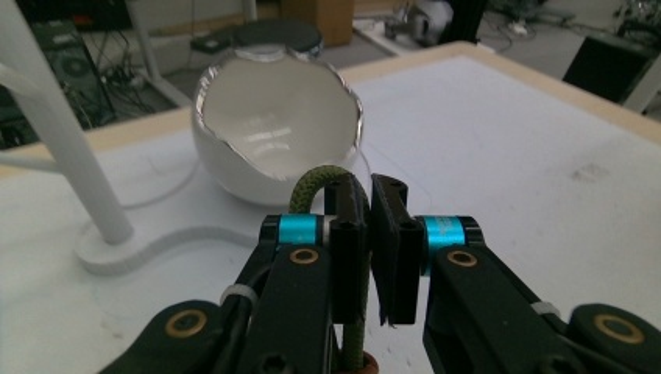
the point at (89, 153) depth: 20.9 cm
camera-to-point at (122, 78) distance: 167.7 cm
the point at (170, 97) z distance from camera: 152.1 cm
the point at (415, 184) z-depth: 34.0 cm
distance camera to the point at (114, 331): 21.8 cm
range to the point at (579, 215): 32.2 cm
distance the point at (89, 153) to the point at (114, 331): 11.5 cm
the point at (633, 264) distance from lens: 28.4 cm
